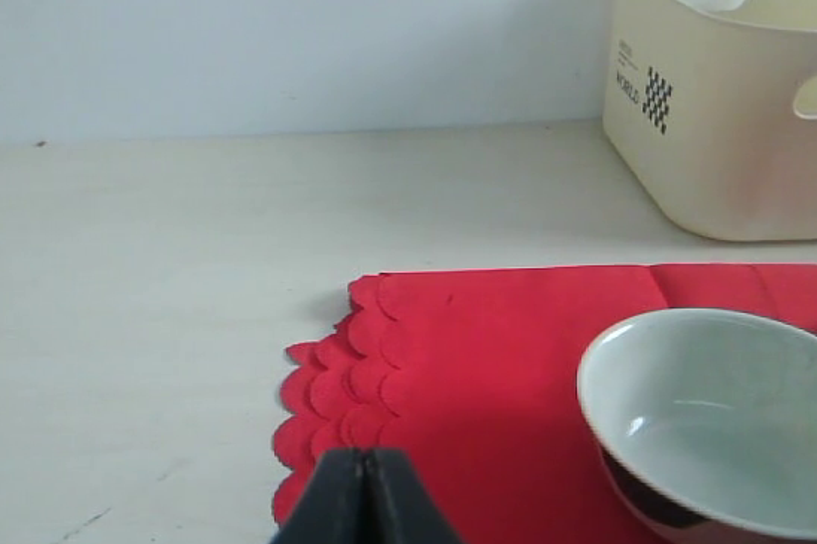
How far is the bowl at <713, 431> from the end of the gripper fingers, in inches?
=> 10.2
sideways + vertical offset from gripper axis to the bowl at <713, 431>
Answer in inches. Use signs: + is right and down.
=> 6.1, 3.7
